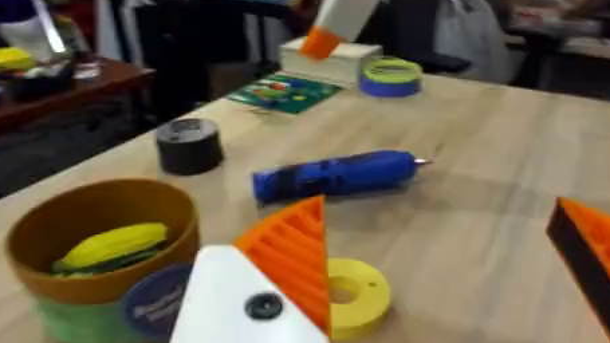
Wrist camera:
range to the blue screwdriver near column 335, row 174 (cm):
58
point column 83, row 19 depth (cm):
244
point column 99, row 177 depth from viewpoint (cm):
66
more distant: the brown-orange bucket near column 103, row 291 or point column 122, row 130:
point column 122, row 130
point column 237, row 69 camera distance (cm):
232
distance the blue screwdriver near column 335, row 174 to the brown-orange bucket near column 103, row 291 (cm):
31
